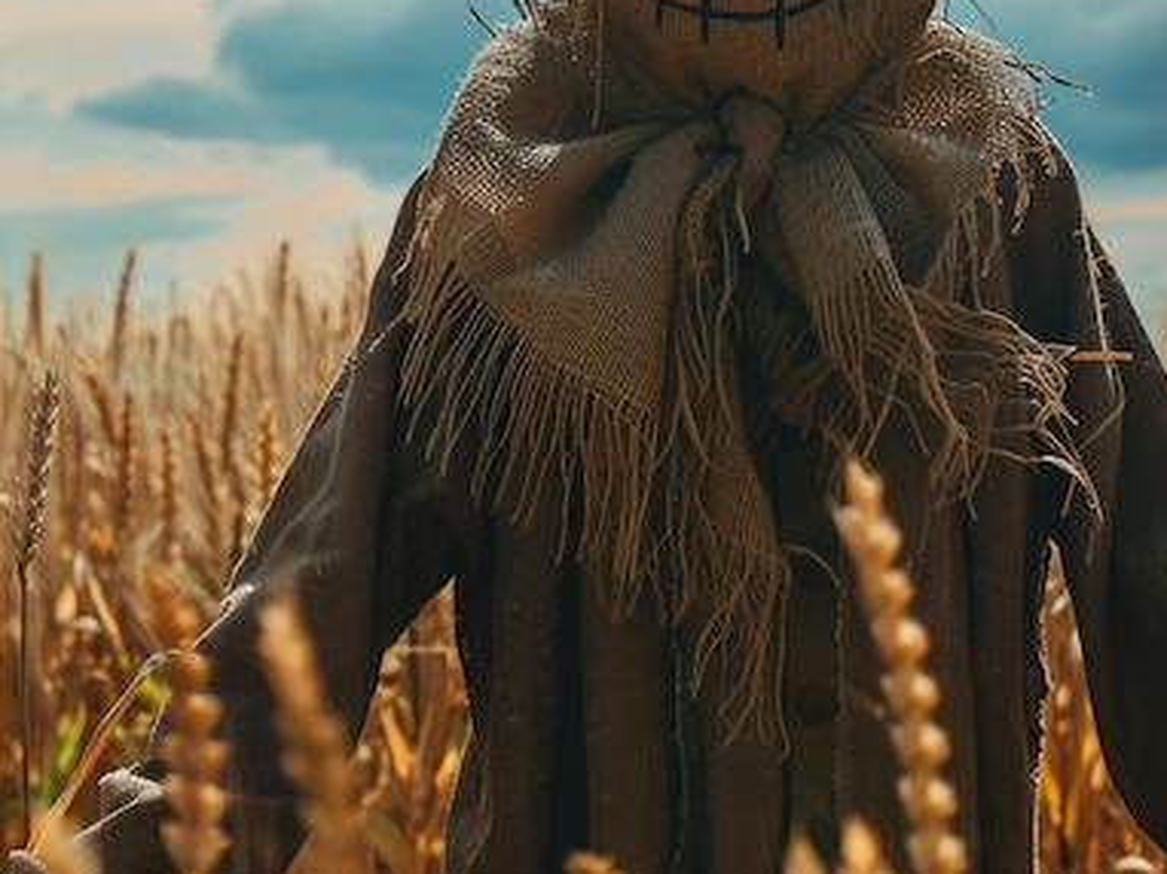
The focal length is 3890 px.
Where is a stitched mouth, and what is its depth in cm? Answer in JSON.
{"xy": [746, 16], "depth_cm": 231.4}
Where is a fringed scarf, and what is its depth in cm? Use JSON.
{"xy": [716, 313], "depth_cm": 228.2}
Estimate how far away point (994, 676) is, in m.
2.331
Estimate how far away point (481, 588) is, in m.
2.387
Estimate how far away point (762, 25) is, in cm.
231.1
